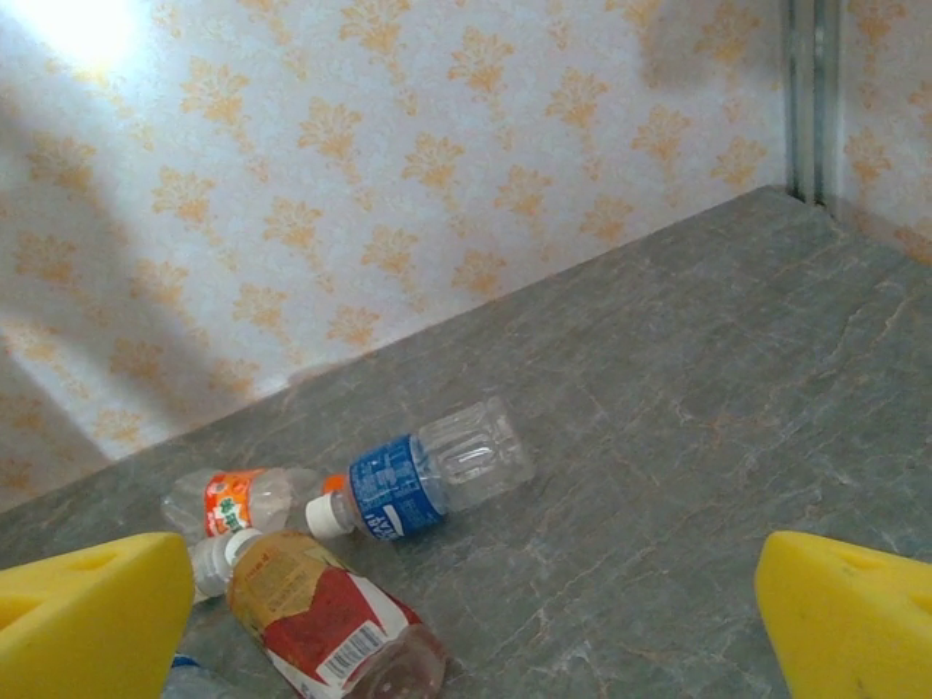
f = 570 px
Work out how far the gripper fingertips are from the blue label near (396, 508).
(a) 8.8 centimeters
(b) 4.8 centimeters
(c) 16.1 centimeters
(d) 29.5 centimeters
d
